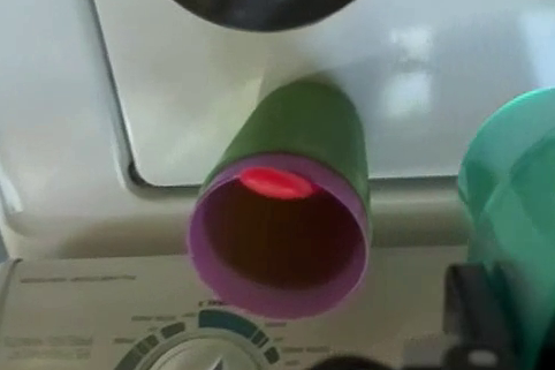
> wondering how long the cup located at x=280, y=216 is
10.9 cm
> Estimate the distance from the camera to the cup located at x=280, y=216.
40.4 cm
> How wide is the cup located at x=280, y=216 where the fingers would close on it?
7.1 cm
